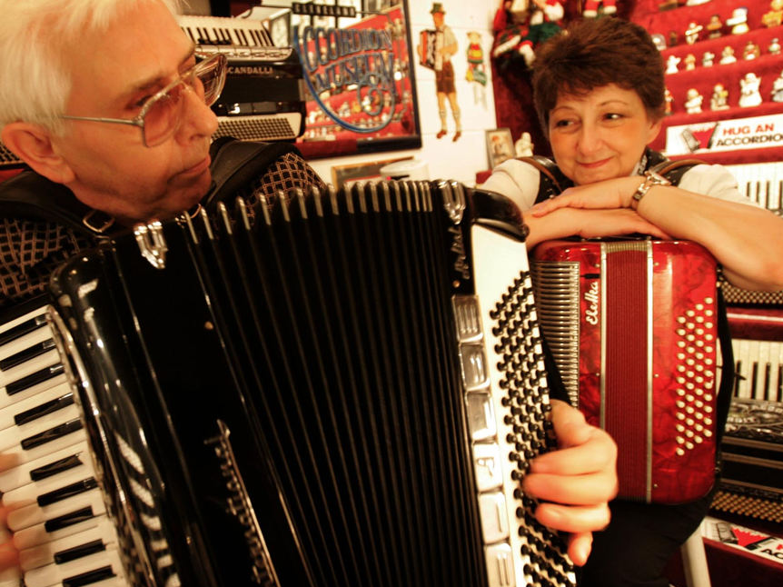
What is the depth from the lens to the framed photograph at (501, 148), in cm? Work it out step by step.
Edge pixels: (492, 129), (492, 169)
Physical size across the view ≈ 24.4 cm
Size in the image = 169 − 129 = 40 px
Focal length ≈ 560 px
Depth = focal length × physical size ÷ size in the image = 560 × 24.4 ÷ 40 = 341.6 cm
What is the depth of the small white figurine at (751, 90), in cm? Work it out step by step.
Edge pixels: (750, 72), (750, 107)
Physical size across the view ≈ 15.3 cm
Size in the image = 107 − 72 = 35 px
Depth = focal length × physical size ÷ size in the image = 560 × 15.3 ÷ 35 = 244.8 cm
